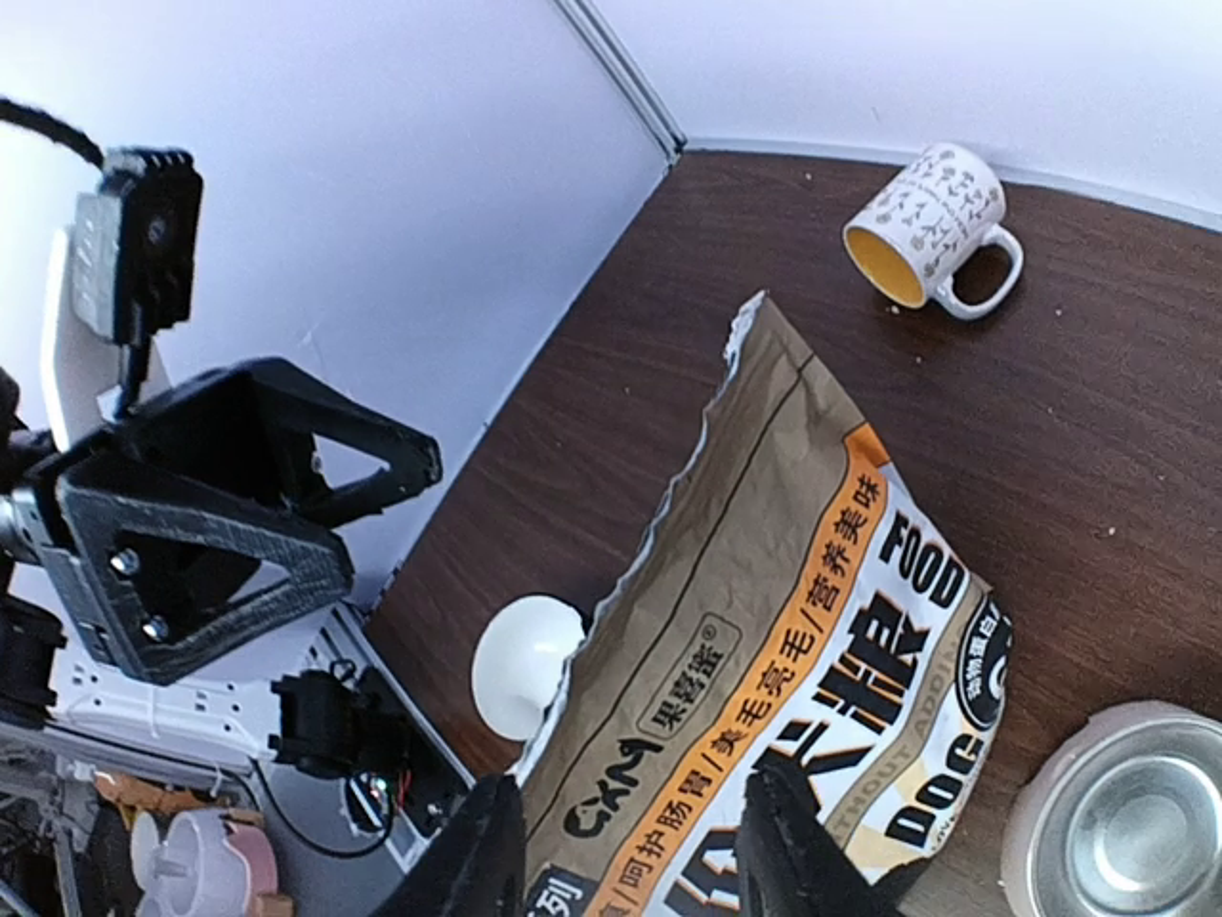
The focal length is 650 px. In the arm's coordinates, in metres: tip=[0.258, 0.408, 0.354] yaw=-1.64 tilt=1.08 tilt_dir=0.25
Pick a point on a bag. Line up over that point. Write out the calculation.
Bag: pixel (795, 619)
Where the gripper would land: (850, 803)
Gap right in the image: about 0.003 m
Gap up in the image: about 0.055 m
Image right, in the arm's axes = (cos(yaw), sin(yaw)) = (cos(-1.64), sin(-1.64)) = (-0.069, -0.998)
Image up, in the arm's axes = (-sin(yaw), cos(yaw)) = (0.998, -0.069)
Move = gap right * image right + gap up * image up = 0.003 * (-0.069, -0.998) + 0.055 * (0.998, -0.069) = (0.055, -0.007) m
New position = tip + move = (0.258, 0.408) + (0.055, -0.007) = (0.313, 0.401) m
Length of the move = sqrt(0.055^2 + (-0.007)^2) = 0.055 m
Lined up before the move (within 0.02 m)? 0.055 >= 0.02, so no
